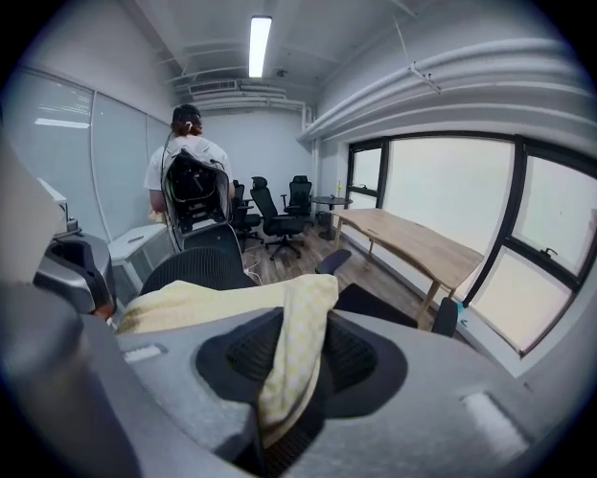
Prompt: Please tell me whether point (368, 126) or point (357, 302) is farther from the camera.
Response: Point (368, 126)

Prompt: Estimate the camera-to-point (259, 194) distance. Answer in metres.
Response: About 2.05 m

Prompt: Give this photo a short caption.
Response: Gripper's view of an office room

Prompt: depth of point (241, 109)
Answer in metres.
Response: About 2.65 m

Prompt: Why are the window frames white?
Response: They aren't white; they're black.

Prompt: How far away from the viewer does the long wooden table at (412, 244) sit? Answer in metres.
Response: About 0.92 m

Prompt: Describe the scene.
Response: A wide, fisheye view shows a room with pale walls, exposed white pipes and a bright ceiling light. A person stands on the left with their back to the camera, near some black office chairs, while a wooden table sits by dark-framed windows on the right. In the foreground, a pale yellow patterned cloth lies across the gripper's view.

